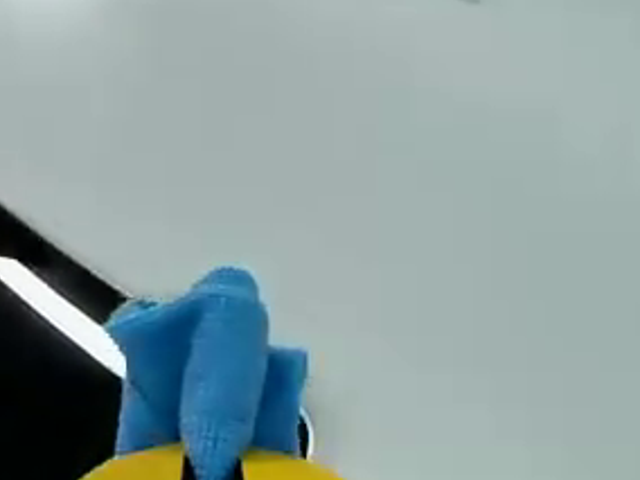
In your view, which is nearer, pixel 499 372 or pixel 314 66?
pixel 499 372

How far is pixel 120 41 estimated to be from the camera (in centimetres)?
23.8

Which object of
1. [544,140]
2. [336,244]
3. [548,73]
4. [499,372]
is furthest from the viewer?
[548,73]

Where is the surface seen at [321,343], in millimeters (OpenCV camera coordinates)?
(1, 34, 154)

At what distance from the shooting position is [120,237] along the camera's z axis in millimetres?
166

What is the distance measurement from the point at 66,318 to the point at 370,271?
108 mm

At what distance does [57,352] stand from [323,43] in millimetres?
206

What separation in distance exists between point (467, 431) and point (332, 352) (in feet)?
0.176

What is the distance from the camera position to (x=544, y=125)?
0.235 metres

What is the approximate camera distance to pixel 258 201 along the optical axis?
0.601ft

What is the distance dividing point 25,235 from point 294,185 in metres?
0.108

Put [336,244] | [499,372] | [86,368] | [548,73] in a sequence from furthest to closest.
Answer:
[548,73]
[336,244]
[499,372]
[86,368]

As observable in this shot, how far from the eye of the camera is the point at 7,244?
15.3 centimetres

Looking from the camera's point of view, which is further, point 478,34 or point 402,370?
point 478,34

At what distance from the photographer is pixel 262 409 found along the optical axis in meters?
0.110

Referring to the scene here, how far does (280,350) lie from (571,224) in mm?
153

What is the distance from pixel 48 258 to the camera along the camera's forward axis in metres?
0.152

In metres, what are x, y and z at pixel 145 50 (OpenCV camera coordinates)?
(-0.091, -0.105, 0.234)

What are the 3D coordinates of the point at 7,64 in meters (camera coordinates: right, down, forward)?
(-0.179, -0.108, 0.223)

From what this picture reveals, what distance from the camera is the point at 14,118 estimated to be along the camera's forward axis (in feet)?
0.647

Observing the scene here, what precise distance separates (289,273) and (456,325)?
6.3cm

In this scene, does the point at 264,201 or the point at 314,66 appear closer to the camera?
the point at 264,201

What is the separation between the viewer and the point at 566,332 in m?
0.168
